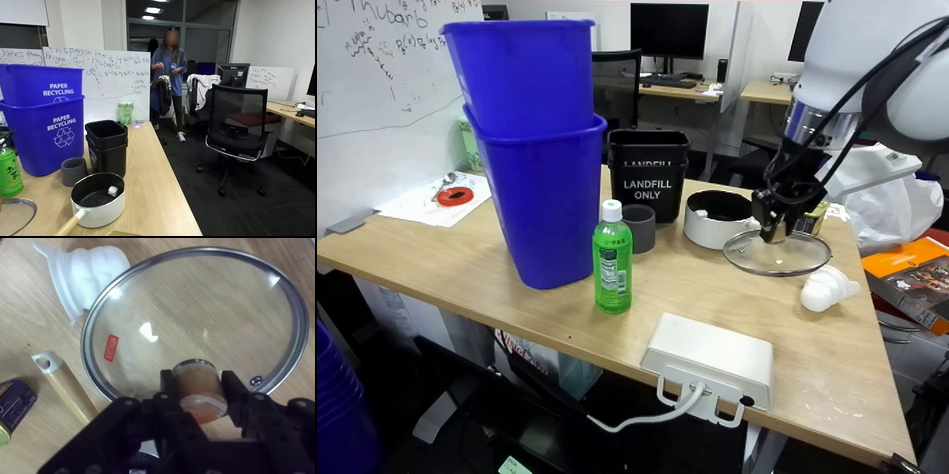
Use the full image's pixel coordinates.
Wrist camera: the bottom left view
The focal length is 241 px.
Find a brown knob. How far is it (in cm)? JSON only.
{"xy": [198, 385], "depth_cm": 15.4}
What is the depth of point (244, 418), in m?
0.13
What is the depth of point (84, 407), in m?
0.28
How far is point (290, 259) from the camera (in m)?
0.26
